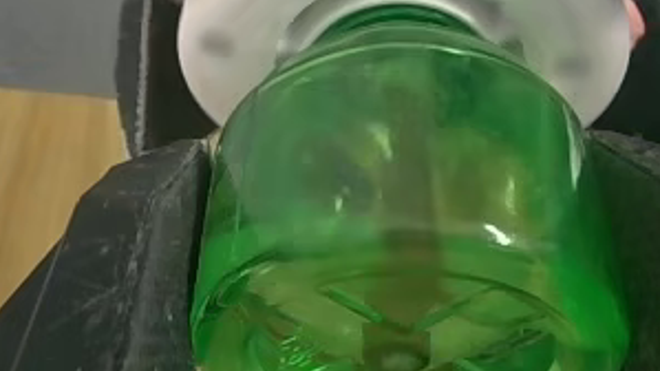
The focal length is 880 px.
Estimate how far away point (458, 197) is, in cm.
8.0
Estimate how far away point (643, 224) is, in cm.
8.3
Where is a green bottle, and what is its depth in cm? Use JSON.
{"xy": [396, 261], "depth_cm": 7.8}
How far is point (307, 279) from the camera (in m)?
0.081
